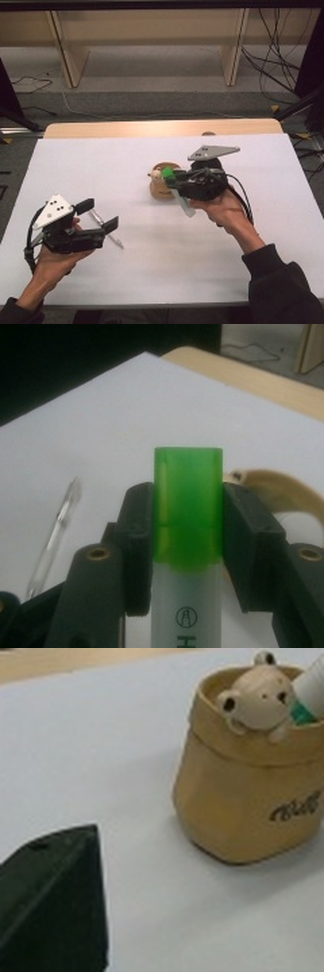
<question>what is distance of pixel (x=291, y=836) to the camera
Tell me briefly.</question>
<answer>11.9 inches from the camera.</answer>
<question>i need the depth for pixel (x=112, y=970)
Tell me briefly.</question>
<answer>Around 10.0 inches.</answer>
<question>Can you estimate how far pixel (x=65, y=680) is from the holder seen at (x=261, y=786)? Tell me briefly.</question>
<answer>Best guess: 9.1 inches.</answer>
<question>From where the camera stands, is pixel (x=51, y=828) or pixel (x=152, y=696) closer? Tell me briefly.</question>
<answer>It looks like pixel (x=51, y=828) is nearer.</answer>
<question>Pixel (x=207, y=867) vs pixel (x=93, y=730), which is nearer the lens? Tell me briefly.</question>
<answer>Pixel (x=207, y=867) is the nearer one.</answer>
